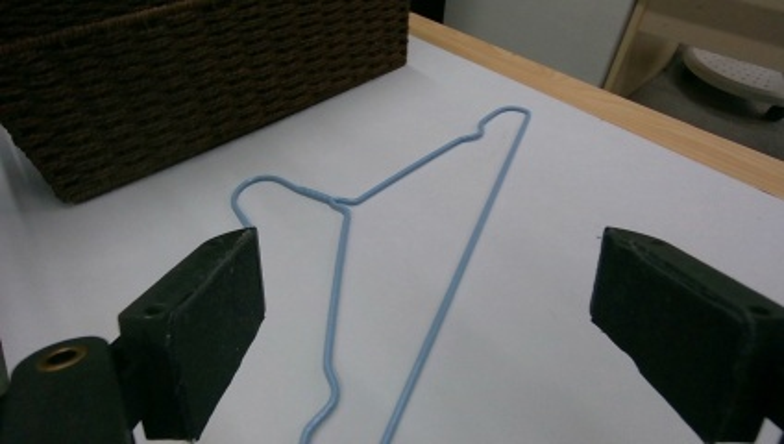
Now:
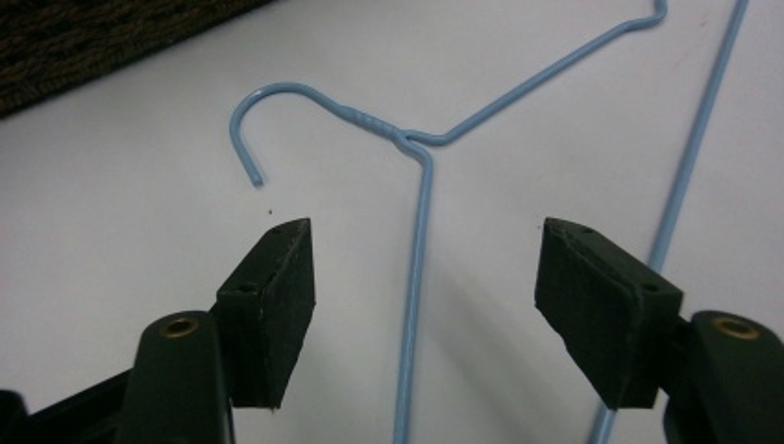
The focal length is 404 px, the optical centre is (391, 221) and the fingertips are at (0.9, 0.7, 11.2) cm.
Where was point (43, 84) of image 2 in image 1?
[115, 180]
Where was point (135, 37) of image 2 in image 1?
[173, 153]
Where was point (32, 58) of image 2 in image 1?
[114, 165]
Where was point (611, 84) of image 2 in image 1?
[451, 169]
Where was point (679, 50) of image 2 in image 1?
[489, 151]
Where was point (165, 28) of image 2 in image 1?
[191, 147]
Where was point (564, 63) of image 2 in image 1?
[426, 159]
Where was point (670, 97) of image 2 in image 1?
[482, 174]
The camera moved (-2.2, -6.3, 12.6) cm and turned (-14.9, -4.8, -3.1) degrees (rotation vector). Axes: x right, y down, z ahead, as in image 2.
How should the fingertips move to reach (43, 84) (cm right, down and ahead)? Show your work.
Same point in image 1: (115, 180)
Lens distortion: small
With the camera's turn undone = (115, 180) rotated by (14.9, 4.8, 3.1) degrees = (152, 59)
Parallax in x = 152 - 43 = 109 px
Pixels from centre = 152 - 391 = -239 px
Depth = (focal length × move right - pixels from centre × move ahead) / parallax = (404 × (-2.2) - (-239) × 12.6) / 109 = (-888.8 - (-3011.4)) / 109 = 2122.6 / 109 = 19.5 cm
Right of the camera ≈ -17.0 cm
Down from the camera ≈ -6.7 cm
Offset = (right, down, depth) - fingertips = (-17.0, -6.7, 19.5) - (0.9, 0.7, 11.2) = (-17.9, -7.4, 8.3) cm
Between the fingers? no
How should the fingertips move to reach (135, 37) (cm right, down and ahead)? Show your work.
Same point in image 1: (173, 153)
Lens distortion: small
With the camera's turn undone = (173, 153) rotated by (14.9, 4.8, 3.1) degrees = (206, 31)
Parallax in x = 206 - 135 = 71 px
Pixels from centre = 206 - 391 = -185 px
Depth = (focal length × move right - pixels from centre × move ahead) / parallax = (404 × (-2.2) - (-185) × 12.6) / 71 = (-888.8 - (-2331)) / 71 = 1442.2 / 71 = 20.3 cm
Right of the camera ≈ -13.0 cm
Down from the camera ≈ -9.4 cm
Offset = (right, down, depth) - fingertips = (-13.0, -9.4, 20.3) - (0.9, 0.7, 11.2) = (-13.9, -10.1, 9.1) cm
Between the fingers? no
